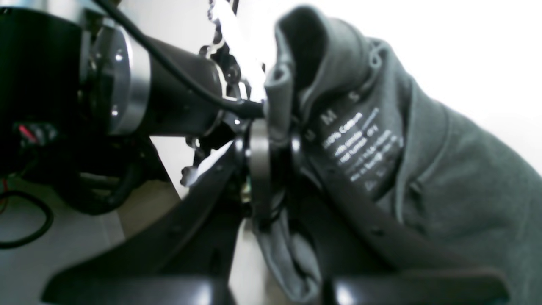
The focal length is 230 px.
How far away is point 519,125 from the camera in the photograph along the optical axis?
0.17 m

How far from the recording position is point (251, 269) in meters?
0.24

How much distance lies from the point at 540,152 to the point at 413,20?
14.1cm

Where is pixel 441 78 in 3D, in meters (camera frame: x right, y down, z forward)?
(0.141, -0.062, 0.192)

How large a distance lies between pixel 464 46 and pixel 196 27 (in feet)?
0.98

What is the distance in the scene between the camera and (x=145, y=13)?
1.218ft

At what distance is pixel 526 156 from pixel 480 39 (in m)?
0.10

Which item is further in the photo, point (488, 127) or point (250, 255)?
point (250, 255)

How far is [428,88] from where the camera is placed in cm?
19.5

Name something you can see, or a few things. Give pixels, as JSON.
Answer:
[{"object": "printed size label", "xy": [364, 144]}, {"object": "T-shirt", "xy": [423, 169]}]

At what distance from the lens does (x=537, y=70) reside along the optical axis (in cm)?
16.8

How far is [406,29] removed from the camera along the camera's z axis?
0.21 metres

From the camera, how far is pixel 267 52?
25.9 centimetres

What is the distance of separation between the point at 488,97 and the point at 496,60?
0.03m

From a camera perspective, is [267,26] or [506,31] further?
[267,26]

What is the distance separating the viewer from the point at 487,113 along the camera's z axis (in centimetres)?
17.7

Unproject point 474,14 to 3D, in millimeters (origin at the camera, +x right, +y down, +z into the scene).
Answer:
(167, -114, 188)

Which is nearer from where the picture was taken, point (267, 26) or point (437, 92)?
point (437, 92)
